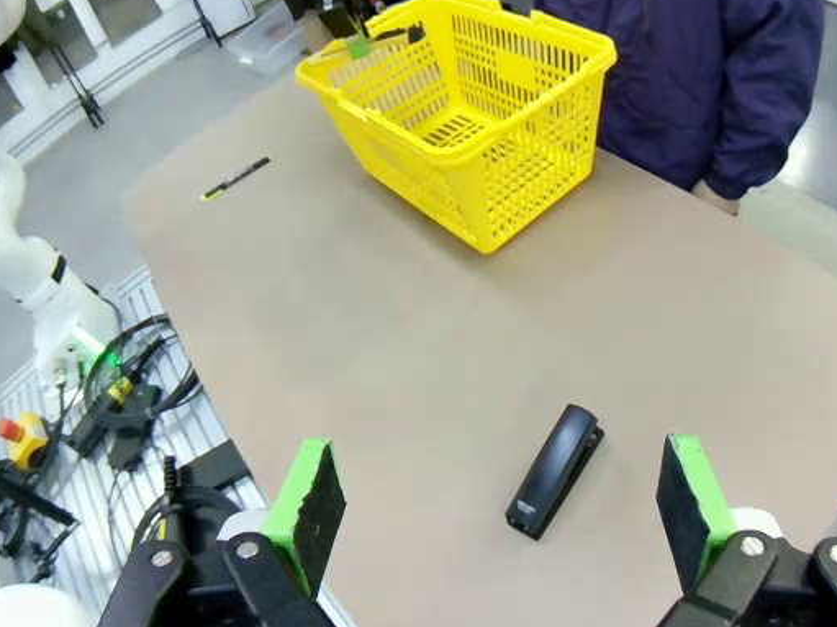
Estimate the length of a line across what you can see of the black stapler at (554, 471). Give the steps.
Real size ≈ 11.5 cm
Endpoints: (519, 529), (590, 413)
Size in the image = √((590 − 519)² + (529 − 413)²) = 136 px
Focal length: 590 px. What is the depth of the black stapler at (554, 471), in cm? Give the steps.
Depth = focal length × real size / size in the image = 590 × 11.5 / 136 = 49.9 cm
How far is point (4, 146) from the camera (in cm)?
322.3
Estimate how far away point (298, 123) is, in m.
1.001
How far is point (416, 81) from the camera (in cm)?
84.9
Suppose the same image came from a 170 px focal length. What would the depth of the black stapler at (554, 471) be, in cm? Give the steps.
Depth = focal length × real size / size in the image = 170 × 11.5 / 136 = 14.4 cm
